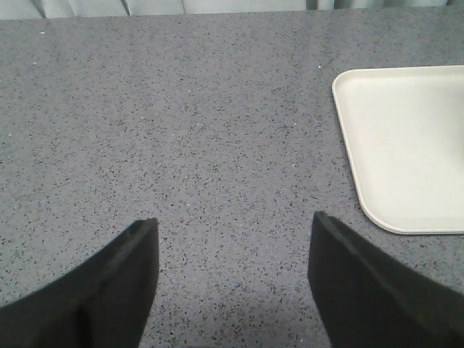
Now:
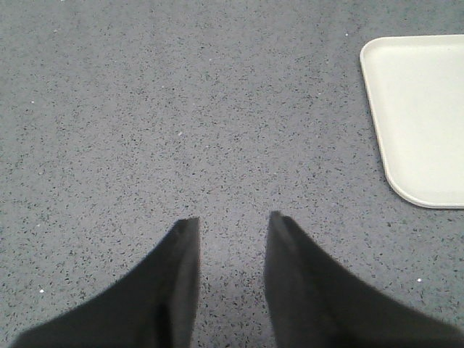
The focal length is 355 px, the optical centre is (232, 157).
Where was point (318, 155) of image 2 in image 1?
[295, 184]
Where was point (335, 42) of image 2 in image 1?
[309, 74]
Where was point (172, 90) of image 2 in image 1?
[152, 121]
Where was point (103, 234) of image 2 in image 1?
hidden
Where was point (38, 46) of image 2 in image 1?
[16, 79]
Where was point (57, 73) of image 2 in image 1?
[35, 105]
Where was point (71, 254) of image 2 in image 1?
hidden
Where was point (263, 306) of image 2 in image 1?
[242, 339]
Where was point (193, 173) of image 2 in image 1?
[172, 204]
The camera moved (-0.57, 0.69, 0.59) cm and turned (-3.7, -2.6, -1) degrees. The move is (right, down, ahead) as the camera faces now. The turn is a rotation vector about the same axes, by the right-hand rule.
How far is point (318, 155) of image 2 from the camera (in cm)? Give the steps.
Match in image 1: (295, 184)
Lens distortion: small
Corrected for the turn = (295, 184) rotated by (3.7, 2.6, 1) degrees = (311, 162)
Shift in x = 311 - 318 = -7 px, too small to triangulate
Estimated depth ≈ 34.5 cm
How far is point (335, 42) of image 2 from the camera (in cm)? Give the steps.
Match in image 1: (309, 74)
Lens distortion: small
Corrected for the turn = (309, 74) rotated by (3.7, 2.6, 1) degrees = (329, 50)
Shift in y = 50 - 42 = 8 px, too small to triangulate
Estimated depth ≈ 43.7 cm
